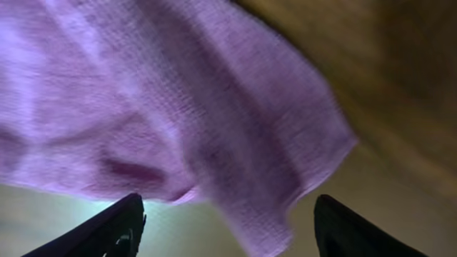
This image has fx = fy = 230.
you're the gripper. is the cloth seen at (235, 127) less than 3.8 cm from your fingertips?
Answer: no
